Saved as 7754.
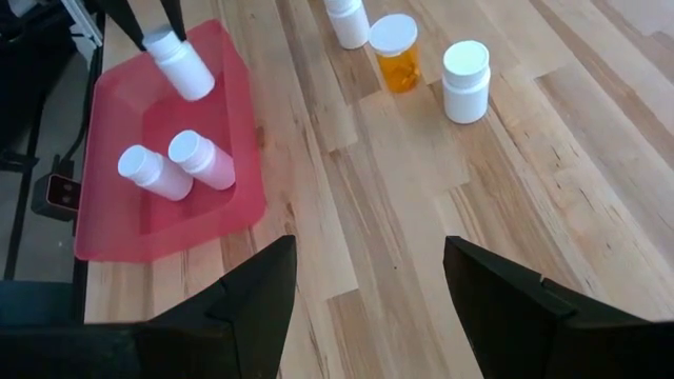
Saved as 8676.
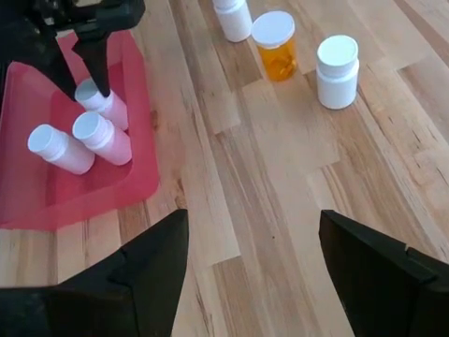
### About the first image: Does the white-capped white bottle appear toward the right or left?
Left.

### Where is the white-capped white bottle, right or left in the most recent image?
Right.

